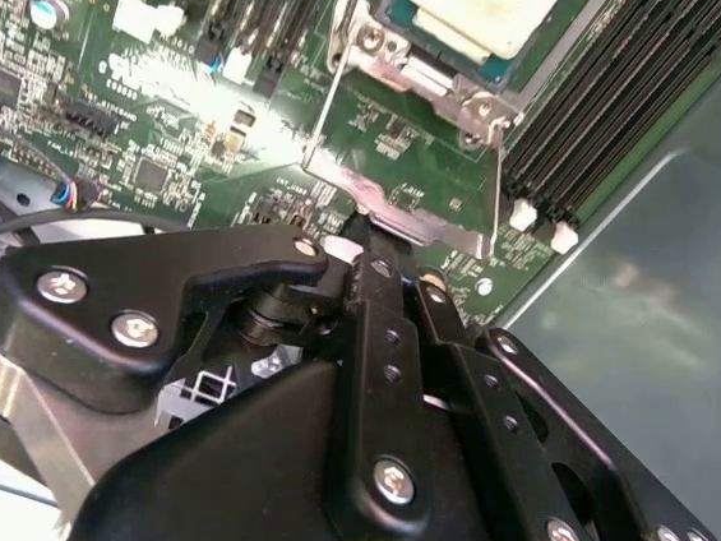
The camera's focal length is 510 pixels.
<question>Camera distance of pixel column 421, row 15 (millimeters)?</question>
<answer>Approximately 159mm</answer>
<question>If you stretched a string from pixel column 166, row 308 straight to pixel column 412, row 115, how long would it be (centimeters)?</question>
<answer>Approximately 13.5cm</answer>
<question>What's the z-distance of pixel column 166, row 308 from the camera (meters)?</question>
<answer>Approximately 0.075m</answer>
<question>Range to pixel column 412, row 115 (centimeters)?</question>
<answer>Approximately 18.4cm</answer>
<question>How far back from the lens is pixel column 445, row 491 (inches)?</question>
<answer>Approximately 2.9in</answer>
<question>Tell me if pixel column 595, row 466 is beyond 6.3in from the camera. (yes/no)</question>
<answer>No</answer>
